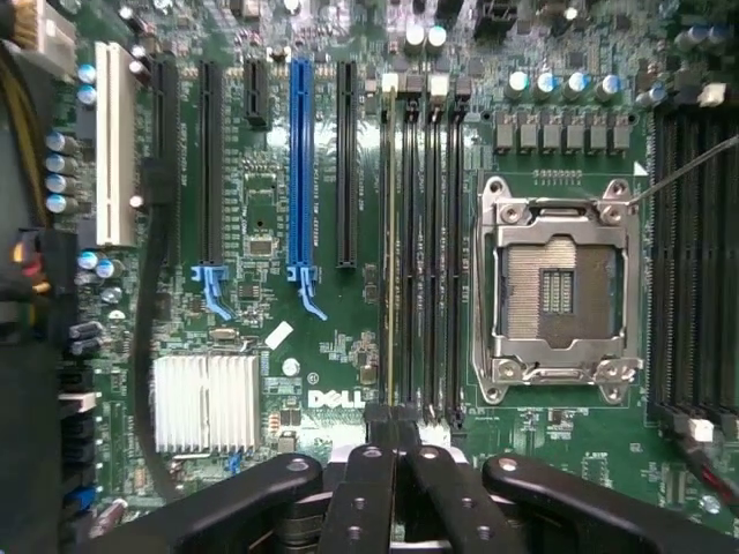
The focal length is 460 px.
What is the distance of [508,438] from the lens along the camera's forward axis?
21.2 cm

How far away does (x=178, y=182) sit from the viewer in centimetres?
20.7

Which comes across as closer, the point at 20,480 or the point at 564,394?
the point at 20,480

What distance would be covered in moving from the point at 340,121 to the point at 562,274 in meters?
0.122

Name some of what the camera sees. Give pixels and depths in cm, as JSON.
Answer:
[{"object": "processor socket", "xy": [559, 289], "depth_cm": 20.9}, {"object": "finned heatsink", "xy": [206, 402], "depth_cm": 20.5}, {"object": "thin green ram stick", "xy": [392, 233], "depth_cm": 20.7}]

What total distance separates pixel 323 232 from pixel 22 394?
0.133m

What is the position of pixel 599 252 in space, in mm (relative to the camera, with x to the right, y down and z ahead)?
(106, -14, 206)

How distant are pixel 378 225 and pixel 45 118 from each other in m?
0.157

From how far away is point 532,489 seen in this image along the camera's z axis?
0.305 ft

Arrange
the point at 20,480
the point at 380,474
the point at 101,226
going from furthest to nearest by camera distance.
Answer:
the point at 101,226 > the point at 20,480 > the point at 380,474

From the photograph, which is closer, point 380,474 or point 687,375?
point 380,474

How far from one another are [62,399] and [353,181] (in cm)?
16.4

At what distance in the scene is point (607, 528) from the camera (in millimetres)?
81

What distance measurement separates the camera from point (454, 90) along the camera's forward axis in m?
0.206

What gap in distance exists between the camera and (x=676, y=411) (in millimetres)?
199

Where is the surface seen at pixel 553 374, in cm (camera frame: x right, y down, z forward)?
(8.4, 4.2, 20.6)

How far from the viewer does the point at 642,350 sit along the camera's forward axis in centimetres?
21.0

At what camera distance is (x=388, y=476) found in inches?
3.83
